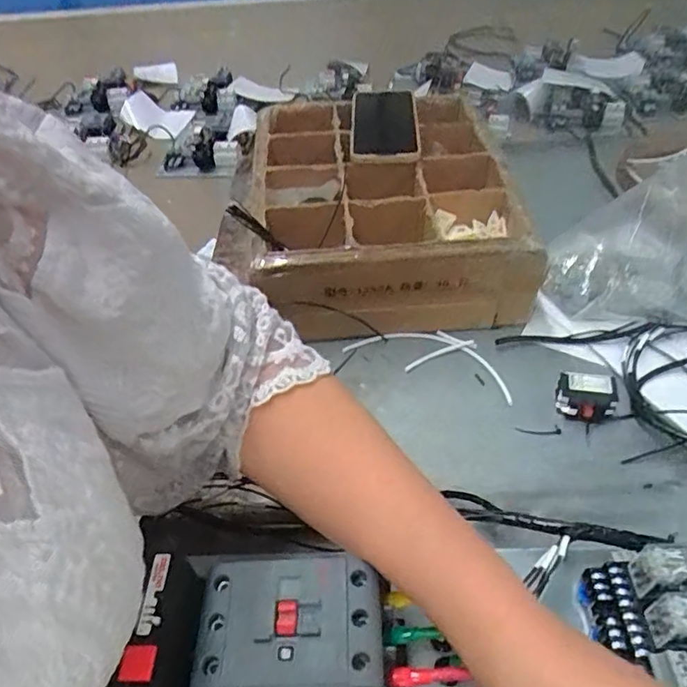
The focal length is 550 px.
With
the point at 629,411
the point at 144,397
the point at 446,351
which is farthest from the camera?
the point at 446,351

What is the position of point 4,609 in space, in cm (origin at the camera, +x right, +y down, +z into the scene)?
(-10.2, 8.0, 16.2)

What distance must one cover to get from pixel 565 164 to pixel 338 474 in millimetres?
680

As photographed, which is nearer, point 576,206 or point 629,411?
point 629,411

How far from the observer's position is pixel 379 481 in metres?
0.28

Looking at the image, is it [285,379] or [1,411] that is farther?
[285,379]

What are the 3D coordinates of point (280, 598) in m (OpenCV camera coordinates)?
(-0.033, 0.131, 0.278)

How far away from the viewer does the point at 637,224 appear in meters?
0.62

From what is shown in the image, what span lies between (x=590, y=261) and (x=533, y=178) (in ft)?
0.91

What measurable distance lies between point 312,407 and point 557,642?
163mm

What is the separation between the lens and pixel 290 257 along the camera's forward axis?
51.9cm

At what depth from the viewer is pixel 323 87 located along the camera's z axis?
2327mm

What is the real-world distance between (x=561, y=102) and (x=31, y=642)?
7.730 ft

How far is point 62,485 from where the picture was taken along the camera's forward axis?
0.621 ft

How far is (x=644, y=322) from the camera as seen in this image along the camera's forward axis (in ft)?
1.81

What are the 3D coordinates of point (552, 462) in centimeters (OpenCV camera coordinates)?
(17.7, 10.1, 46.5)

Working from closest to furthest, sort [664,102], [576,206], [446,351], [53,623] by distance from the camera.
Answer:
[53,623], [446,351], [576,206], [664,102]

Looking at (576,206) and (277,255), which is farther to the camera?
(576,206)

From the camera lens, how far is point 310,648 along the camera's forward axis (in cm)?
26.0

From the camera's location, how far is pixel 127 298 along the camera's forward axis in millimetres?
232

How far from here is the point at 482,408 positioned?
51.0cm

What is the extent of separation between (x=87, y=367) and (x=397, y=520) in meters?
0.16

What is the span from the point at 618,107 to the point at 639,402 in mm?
2082
